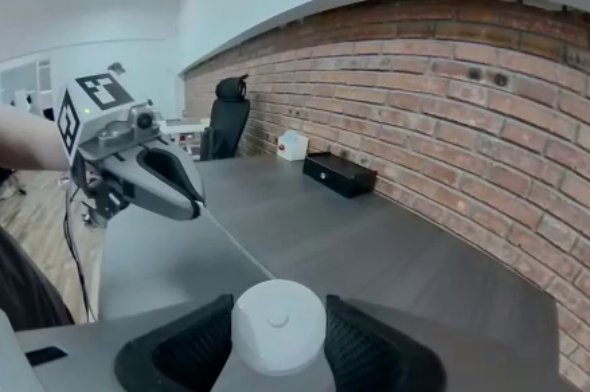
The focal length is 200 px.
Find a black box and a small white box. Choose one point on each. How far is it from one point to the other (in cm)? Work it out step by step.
Black box: pixel (336, 172), depth ~ 65.9 cm
Small white box: pixel (290, 144), depth ~ 92.7 cm
Offset across the image ~ 21.2 cm
Depth offset = 92.7 - 65.9 = 26.8 cm
Straight-line distance = sqrt(offset across the image**2 + depth offset**2) = sqrt(21.2**2 + 26.8**2) = 34.2 cm
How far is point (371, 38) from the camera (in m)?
0.58
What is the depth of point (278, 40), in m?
1.00
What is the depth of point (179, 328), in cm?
6.3
